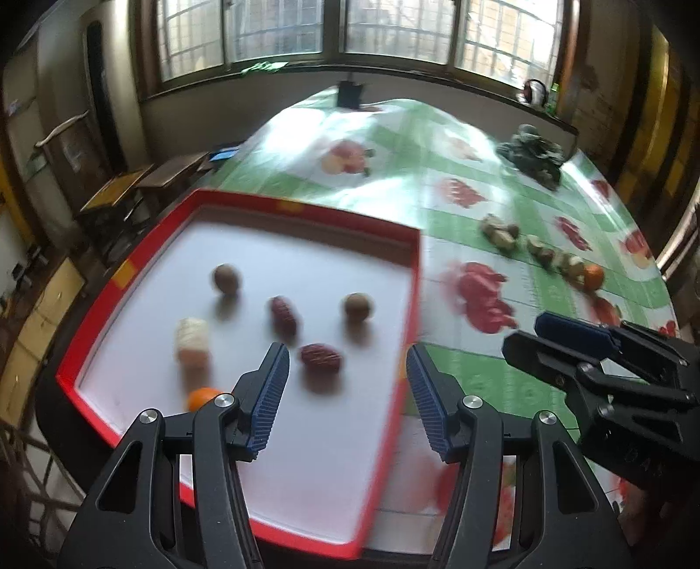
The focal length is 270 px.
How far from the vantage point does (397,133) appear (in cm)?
43.1

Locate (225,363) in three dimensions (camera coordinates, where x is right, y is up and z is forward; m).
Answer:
(-0.087, -0.056, 0.174)

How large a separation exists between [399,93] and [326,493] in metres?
1.440

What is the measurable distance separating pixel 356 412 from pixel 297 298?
101mm

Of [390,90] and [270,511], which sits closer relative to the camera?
[270,511]

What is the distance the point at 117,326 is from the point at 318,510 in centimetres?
22.8

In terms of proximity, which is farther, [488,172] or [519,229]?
[488,172]

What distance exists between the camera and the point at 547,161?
43.9cm

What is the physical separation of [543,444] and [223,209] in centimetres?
33.6

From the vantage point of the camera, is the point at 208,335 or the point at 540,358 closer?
the point at 540,358

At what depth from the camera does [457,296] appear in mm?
233

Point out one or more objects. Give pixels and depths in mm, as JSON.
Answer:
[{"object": "white chunk", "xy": [191, 339], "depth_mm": 156}, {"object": "red-rimmed white tray", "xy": [395, 342], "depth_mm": 197}]

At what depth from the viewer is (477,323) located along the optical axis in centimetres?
21.4

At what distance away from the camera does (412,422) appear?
160 millimetres

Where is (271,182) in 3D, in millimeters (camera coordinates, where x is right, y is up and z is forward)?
(-99, 136, 328)

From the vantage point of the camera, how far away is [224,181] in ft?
1.044

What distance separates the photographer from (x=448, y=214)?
0.320 meters

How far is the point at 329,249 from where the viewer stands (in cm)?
25.6
